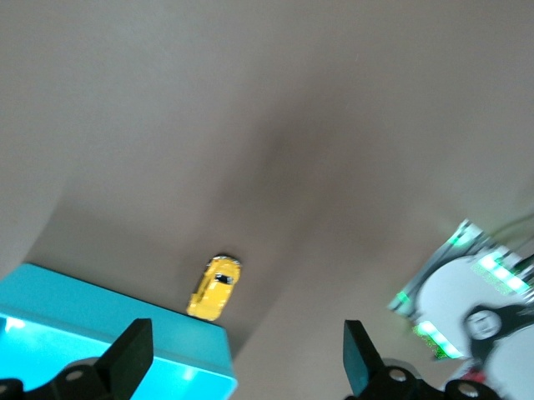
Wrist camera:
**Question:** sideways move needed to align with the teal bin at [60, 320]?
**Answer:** Left by 23.0 cm.

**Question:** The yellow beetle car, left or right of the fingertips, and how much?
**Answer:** Left by 5.5 cm.

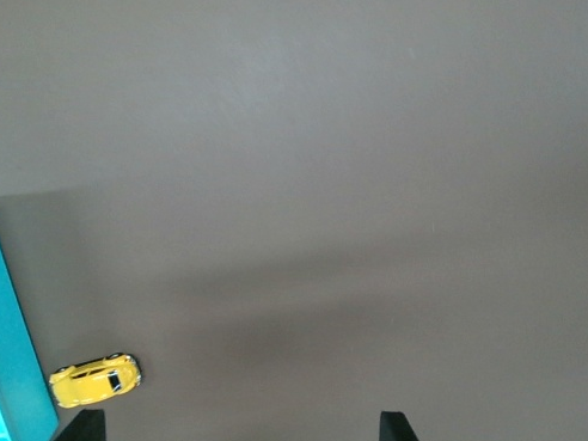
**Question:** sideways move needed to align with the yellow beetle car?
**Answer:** Left by 20.4 cm.

